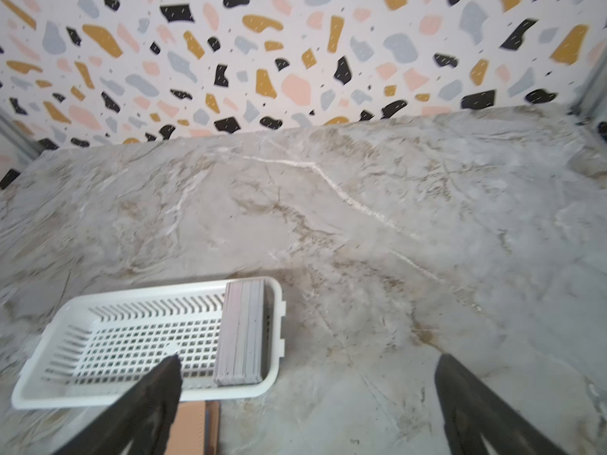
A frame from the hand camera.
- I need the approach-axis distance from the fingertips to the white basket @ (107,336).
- That'd be 16.3 centimeters.
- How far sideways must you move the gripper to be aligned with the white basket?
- Should be 25.1 centimeters left.
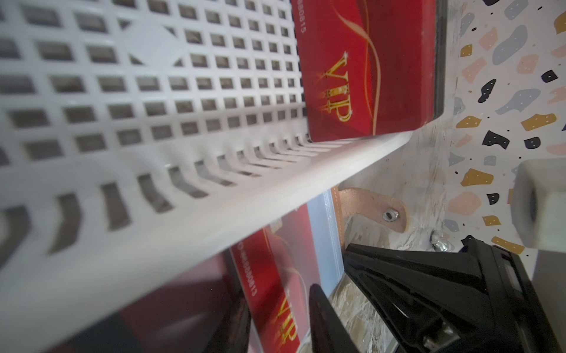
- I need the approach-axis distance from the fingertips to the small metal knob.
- That'd be 4.5 centimeters.
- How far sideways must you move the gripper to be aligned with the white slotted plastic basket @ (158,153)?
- Should be 4.3 centimeters left.
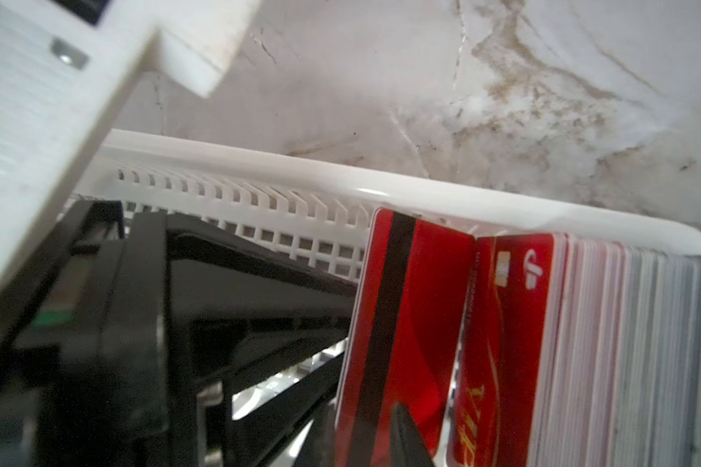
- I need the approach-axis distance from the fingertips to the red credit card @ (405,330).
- That'd be 1.4 centimeters.
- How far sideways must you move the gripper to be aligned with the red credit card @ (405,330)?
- Should be 1.2 centimeters right.
